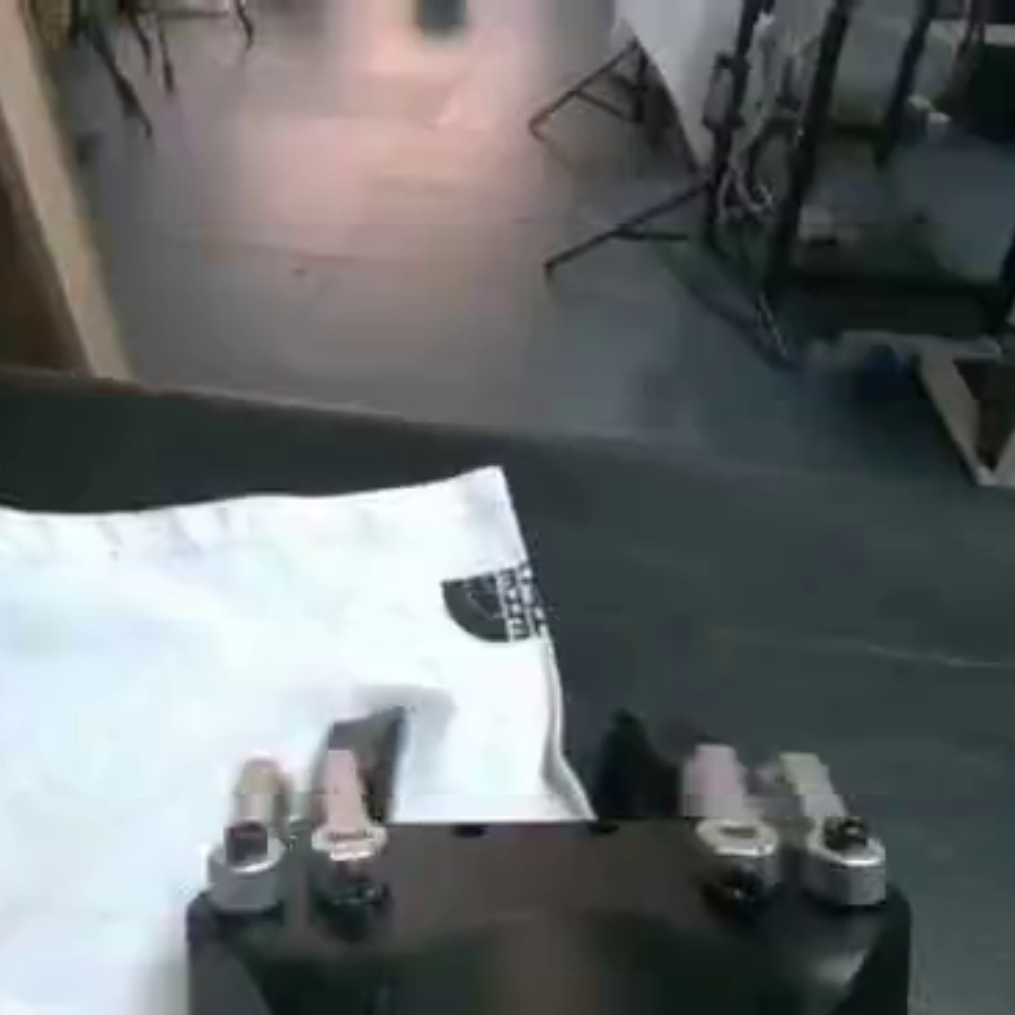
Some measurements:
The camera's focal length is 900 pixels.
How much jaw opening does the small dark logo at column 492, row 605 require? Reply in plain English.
My estimate is 24 mm.

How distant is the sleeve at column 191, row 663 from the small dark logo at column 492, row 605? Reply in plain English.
Approximately 77 mm.

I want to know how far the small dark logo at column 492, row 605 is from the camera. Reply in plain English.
Roughly 236 mm.

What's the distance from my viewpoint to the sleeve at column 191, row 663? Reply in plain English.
The depth is 219 mm.

